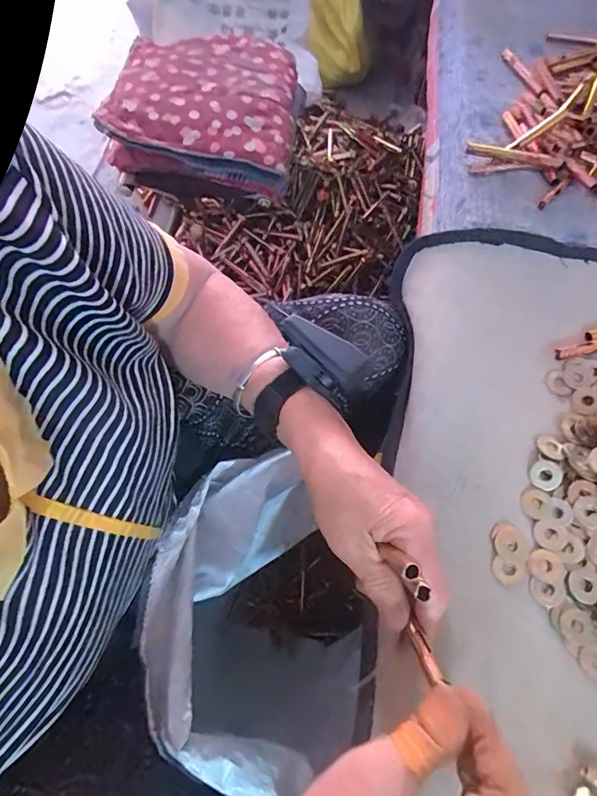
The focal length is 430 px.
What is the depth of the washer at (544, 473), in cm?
31.6
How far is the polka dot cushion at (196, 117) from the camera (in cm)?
81.6
